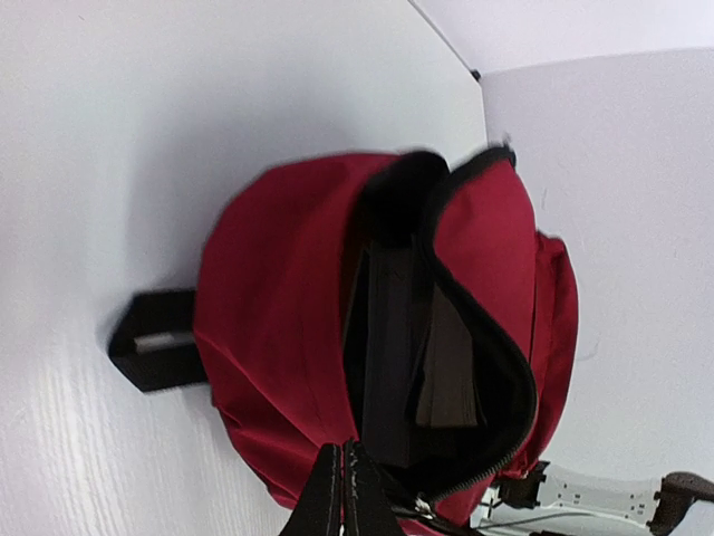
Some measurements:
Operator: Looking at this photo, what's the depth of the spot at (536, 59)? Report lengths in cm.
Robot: approximately 67.4 cm
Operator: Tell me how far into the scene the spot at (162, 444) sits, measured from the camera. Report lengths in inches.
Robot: approximately 7.6 in
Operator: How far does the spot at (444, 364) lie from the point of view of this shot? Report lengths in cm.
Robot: approximately 19.9 cm
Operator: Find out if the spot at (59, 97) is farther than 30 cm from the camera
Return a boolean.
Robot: false
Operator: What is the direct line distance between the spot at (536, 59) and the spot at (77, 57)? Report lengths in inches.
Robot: approximately 32.7 in
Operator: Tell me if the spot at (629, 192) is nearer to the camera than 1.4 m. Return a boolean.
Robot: true
